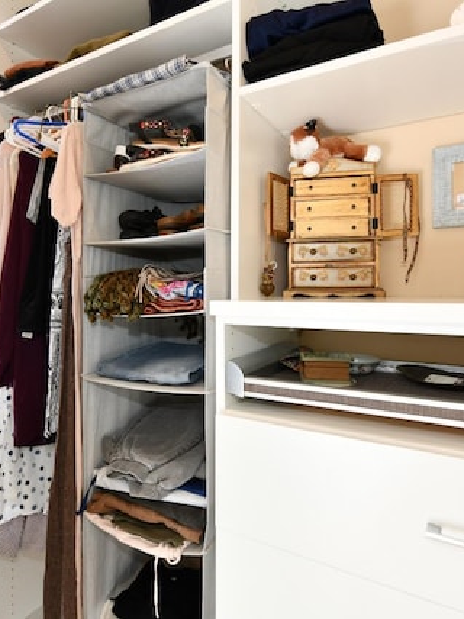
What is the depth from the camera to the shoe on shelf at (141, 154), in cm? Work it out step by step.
Edge pixels: (113, 168), (172, 151)
Physical span parallel to the image plane ≈ 16.2 cm
Span in the image = √((172 − 113)² + (168 − 151)²) = 61 px
Focal length ≈ 420 px
Depth = focal length × physical span / span in the image = 420 × 16.2 / 61 = 111.5 cm
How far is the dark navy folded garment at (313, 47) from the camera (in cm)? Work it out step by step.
Edge pixels: (242, 69), (379, 27)
Physical span parallel to the image plane ≈ 29.5 cm
Span in the image = √((379 − 242)² + (69 − 27)²) = 143 px
Depth = focal length × physical span / span in the image = 420 × 29.5 / 143 = 86.6 cm
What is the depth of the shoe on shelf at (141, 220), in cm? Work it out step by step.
Edge pixels: (117, 221), (164, 216)
Physical span parallel to the image plane ≈ 13.0 cm
Span in the image = √((164 − 117)² + (221 − 216)²) = 47 px
Depth = focal length × physical span / span in the image = 420 × 13.0 / 47 = 116.2 cm
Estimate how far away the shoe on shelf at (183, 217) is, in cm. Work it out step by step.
Edge pixels: (157, 230), (204, 213)
Physical span parallel to the image plane ≈ 13.2 cm
Span in the image = √((204 − 157)² + (230 − 213)²) = 50 px
Depth = focal length × physical span / span in the image = 420 × 13.2 / 50 = 110.9 cm
